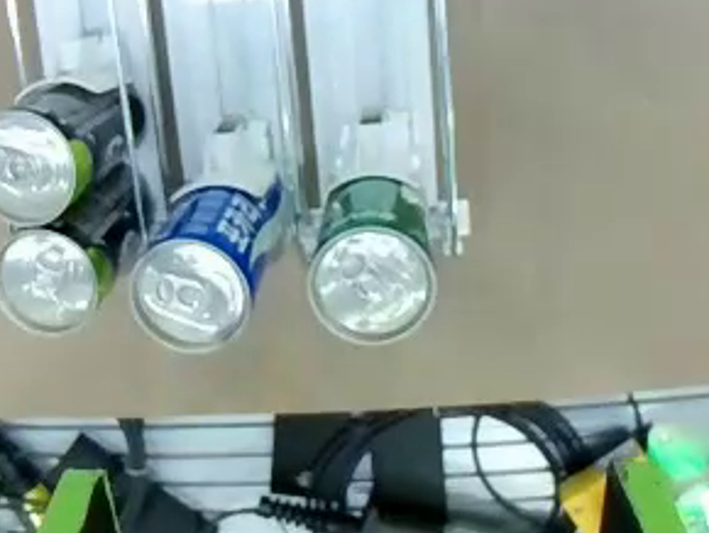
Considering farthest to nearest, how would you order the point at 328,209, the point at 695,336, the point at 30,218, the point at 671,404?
the point at 671,404
the point at 695,336
the point at 328,209
the point at 30,218

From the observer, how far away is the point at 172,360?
0.54m

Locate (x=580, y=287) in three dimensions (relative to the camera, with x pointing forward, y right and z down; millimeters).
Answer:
(508, 131, 13)

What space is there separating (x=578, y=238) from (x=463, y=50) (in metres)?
0.13

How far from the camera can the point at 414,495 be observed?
2.376 feet

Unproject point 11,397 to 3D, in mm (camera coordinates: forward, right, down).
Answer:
(559, -228, 89)

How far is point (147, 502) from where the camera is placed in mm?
750

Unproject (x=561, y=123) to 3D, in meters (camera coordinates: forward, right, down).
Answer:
(0.472, 0.113, -0.077)

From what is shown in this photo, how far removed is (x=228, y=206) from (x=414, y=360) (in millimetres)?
182

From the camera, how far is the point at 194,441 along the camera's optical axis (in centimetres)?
73.6

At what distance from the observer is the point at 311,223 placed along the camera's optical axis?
1.632 ft

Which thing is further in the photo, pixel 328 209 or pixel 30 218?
pixel 328 209

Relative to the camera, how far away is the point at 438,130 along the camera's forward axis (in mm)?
476

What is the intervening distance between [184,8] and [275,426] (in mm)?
376

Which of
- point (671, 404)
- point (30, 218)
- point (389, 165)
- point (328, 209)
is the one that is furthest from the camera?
point (671, 404)

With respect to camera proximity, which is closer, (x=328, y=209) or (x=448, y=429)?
(x=328, y=209)

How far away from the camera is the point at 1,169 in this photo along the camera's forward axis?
0.37m

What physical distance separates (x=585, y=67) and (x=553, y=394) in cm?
20.2

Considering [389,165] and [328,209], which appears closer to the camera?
[328,209]

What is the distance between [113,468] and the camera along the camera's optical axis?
0.74m

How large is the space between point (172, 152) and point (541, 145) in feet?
0.67

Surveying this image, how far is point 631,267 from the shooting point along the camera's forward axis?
0.50 meters

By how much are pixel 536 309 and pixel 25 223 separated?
29.2 cm
